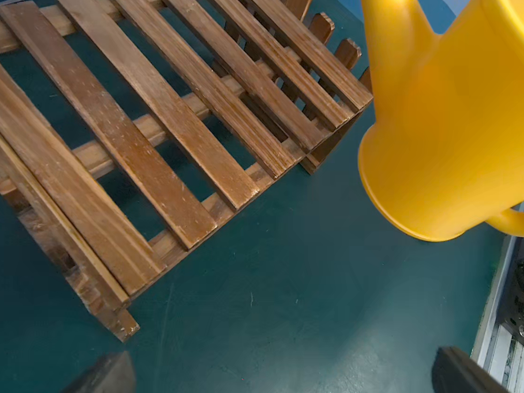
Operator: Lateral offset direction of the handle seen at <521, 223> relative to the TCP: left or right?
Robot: right
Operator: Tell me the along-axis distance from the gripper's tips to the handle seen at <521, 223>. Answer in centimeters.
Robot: around 10 cm
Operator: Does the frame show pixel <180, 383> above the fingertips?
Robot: no
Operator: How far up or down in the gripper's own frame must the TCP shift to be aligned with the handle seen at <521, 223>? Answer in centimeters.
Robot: 4 cm down
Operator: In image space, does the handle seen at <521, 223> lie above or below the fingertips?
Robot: above
